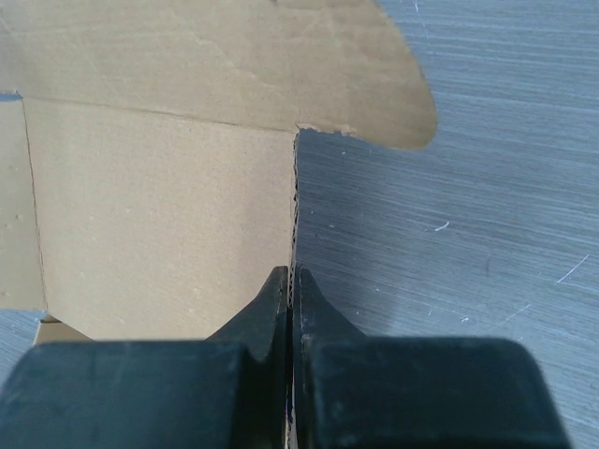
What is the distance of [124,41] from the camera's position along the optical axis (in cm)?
20.2

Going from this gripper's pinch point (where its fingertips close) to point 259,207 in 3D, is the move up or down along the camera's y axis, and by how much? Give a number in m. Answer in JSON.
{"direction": "up", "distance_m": 0.029}

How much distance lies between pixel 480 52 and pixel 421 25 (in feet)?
0.177

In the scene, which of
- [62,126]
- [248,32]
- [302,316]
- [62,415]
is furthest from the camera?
[62,126]

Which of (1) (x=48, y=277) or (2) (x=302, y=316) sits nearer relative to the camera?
(2) (x=302, y=316)

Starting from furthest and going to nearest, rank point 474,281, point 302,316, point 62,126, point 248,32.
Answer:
1. point 474,281
2. point 62,126
3. point 248,32
4. point 302,316

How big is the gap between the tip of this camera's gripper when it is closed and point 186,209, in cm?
9.6

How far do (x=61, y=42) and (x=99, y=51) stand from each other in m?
0.030

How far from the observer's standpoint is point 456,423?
1.17 inches

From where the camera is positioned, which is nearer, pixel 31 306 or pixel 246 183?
pixel 246 183

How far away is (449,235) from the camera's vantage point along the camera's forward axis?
28.6 cm

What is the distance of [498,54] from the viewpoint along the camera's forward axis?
287 millimetres

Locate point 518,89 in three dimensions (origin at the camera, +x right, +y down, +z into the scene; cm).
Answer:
(17.3, -10.8, 28.1)

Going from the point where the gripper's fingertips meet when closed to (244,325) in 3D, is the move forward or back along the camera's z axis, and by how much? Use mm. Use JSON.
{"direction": "back", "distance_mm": 62}

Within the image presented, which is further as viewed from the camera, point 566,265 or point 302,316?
point 566,265

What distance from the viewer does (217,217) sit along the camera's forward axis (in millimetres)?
208

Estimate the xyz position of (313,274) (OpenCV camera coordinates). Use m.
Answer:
(0.016, 0.039, 0.315)

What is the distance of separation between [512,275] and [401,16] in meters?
0.232

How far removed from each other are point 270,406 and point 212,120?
16.9 centimetres

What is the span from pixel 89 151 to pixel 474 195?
0.917 feet

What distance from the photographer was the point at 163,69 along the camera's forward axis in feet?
0.657

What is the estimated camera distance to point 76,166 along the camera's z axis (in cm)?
25.0

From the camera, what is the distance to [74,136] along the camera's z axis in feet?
0.800

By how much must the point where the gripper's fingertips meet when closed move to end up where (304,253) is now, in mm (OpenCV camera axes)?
(11, 3, 169)

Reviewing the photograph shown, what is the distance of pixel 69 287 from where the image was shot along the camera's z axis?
29.2 cm

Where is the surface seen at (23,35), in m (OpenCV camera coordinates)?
(-0.170, -0.122, 0.229)

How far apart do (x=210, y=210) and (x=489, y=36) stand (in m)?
0.262
